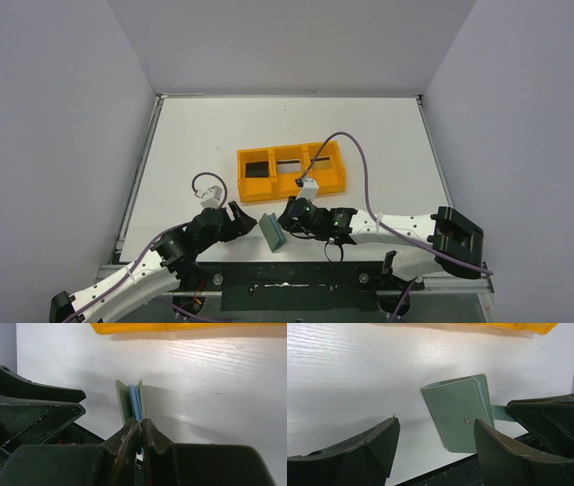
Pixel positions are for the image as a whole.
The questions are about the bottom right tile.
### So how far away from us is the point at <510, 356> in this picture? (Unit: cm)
32.8 cm

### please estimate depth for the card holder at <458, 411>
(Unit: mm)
207 mm

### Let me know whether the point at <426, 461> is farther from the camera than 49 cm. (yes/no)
No

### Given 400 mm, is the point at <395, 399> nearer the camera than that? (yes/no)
Yes

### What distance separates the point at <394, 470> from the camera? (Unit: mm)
213 mm

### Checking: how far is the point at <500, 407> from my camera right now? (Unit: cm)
20.1 cm

